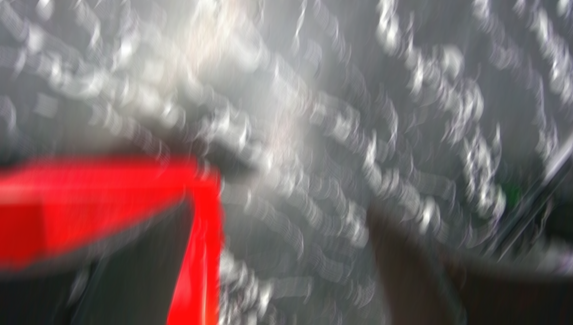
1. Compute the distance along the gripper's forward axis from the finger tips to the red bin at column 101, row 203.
Approximately 2.7 centimeters.
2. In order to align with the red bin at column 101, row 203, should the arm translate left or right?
Left.
